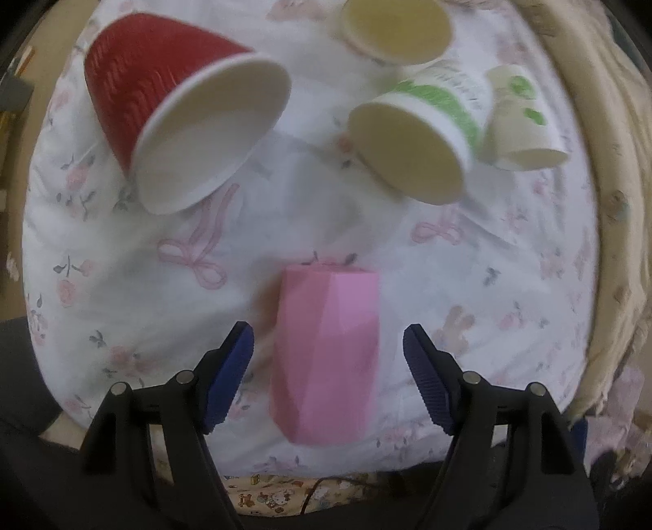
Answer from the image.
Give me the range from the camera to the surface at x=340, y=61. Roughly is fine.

5 inches.

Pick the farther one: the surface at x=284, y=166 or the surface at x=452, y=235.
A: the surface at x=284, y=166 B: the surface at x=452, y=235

B

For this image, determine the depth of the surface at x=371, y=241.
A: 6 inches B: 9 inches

A

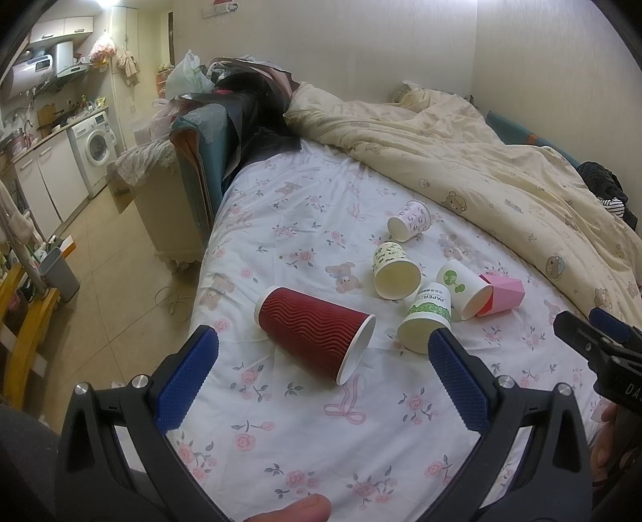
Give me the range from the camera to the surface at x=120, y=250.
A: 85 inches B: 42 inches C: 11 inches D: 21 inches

B

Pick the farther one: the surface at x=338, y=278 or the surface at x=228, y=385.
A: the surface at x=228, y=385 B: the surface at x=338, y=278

B

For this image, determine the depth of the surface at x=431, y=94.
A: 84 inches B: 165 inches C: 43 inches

C

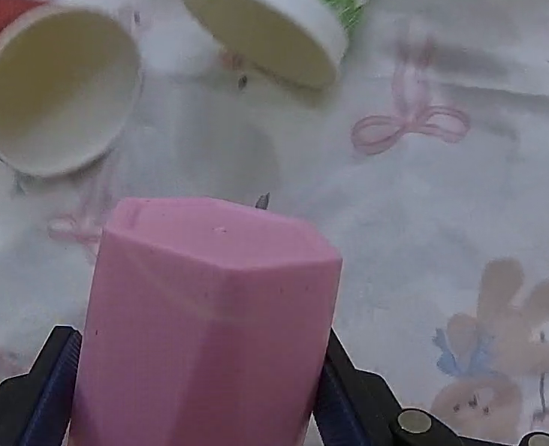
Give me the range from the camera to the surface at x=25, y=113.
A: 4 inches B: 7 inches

B

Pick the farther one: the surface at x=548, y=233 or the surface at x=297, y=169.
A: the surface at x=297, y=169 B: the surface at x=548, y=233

A

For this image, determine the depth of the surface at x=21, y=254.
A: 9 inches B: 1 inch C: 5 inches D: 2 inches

A

